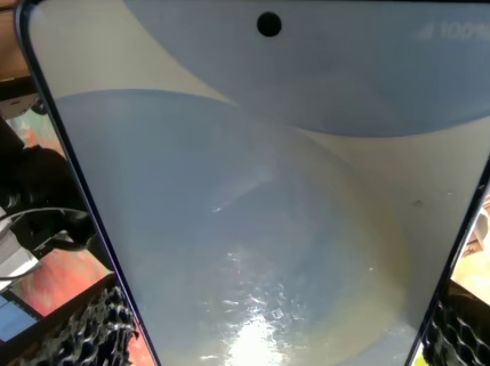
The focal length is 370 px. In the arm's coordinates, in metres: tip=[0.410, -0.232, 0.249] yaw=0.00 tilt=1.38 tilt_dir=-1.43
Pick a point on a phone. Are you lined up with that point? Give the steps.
Phone: pixel (284, 110)
Going straight down, the gripper lands at: (280, 292)
Offset right in the image ≈ 0.029 m
Offset up in the image ≈ 0.027 m
Image right, in the arm's axes = (cos(yaw), sin(yaw)) = (cos(0.00), sin(0.00)) = (1.000, 0.000)
Image up, in the arm's axes = (-sin(yaw), cos(yaw)) = (0.000, 1.000)
Move = offset right * image right + offset up * image up = 0.029 * (1.000, 0.000) + 0.027 * (0.000, 1.000) = (0.029, 0.027) m
Target = tip + move = (0.410, -0.232) + (0.029, 0.027) = (0.439, -0.205) m
Distance to move = sqrt(0.029^2 + 0.027^2) = 0.040 m
Lined up (within 0.02 m)? 0.040 >= 0.02, so no
